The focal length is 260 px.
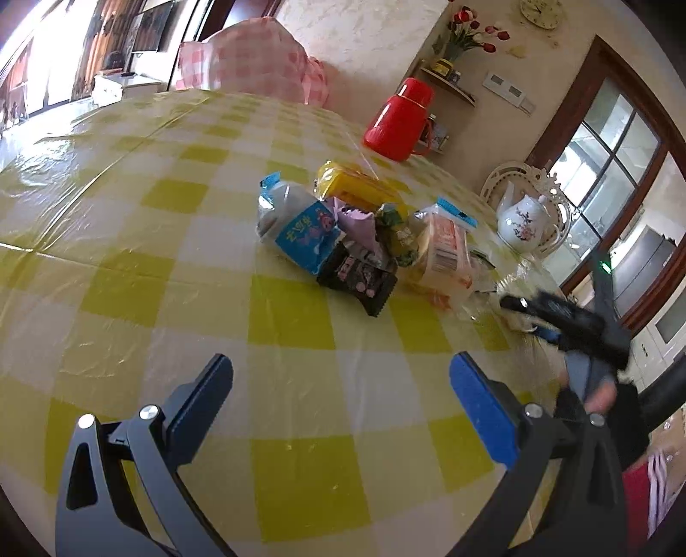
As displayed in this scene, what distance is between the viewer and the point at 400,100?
542 millimetres

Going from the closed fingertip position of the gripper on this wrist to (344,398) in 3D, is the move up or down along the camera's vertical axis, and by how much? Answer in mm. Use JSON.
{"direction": "down", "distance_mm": 33}

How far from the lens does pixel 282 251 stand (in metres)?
0.189

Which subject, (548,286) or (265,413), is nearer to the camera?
(265,413)

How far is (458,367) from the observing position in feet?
0.329

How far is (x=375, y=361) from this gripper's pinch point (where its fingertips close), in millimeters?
50

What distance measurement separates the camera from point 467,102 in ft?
3.555

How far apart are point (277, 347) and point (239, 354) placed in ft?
0.076

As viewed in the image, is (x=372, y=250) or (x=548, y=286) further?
(x=548, y=286)

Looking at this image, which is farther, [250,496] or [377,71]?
[377,71]

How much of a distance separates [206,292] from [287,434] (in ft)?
0.321

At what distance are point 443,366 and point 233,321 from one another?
16.0 centimetres

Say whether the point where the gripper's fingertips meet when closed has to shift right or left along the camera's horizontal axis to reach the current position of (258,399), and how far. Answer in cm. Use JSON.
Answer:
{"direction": "left", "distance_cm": 4.3}

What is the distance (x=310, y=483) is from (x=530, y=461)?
101 millimetres

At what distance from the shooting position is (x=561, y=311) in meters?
0.180

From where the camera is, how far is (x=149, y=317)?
12.0cm

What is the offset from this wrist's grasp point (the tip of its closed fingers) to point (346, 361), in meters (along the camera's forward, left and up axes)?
(0.031, -0.003, -0.016)

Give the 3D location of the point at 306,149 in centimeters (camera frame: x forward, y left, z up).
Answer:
(41.6, 6.2, 23.0)

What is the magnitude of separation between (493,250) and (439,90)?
1145 mm

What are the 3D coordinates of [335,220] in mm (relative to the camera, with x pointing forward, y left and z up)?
(212, 5, 50)

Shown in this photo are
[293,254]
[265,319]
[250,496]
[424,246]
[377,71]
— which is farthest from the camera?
[377,71]

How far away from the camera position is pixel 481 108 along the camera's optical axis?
3.499 ft

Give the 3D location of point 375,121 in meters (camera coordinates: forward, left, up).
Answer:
(0.602, -0.088, 0.421)

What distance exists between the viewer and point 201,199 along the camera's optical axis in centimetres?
20.9

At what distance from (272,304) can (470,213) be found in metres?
0.605

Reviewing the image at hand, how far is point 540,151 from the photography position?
40.44 inches

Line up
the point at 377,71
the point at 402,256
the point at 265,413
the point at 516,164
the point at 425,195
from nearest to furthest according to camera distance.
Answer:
the point at 265,413 → the point at 402,256 → the point at 425,195 → the point at 377,71 → the point at 516,164
